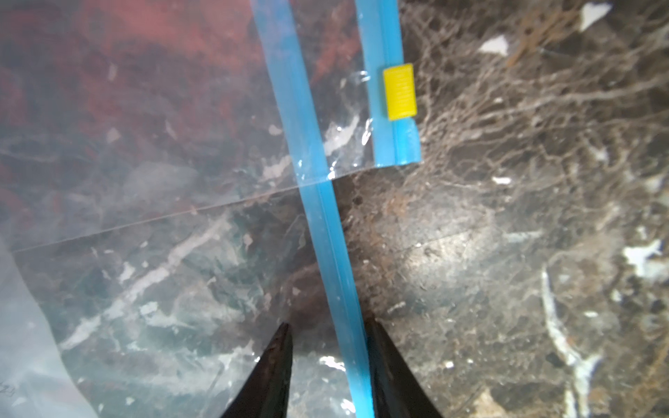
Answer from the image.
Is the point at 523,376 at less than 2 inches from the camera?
no
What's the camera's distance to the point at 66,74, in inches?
around 3.1 inches
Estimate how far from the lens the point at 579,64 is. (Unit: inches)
around 2.8 inches
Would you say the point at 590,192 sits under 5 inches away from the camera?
yes
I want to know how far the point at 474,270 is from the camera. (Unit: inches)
around 3.4 inches
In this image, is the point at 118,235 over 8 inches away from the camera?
no
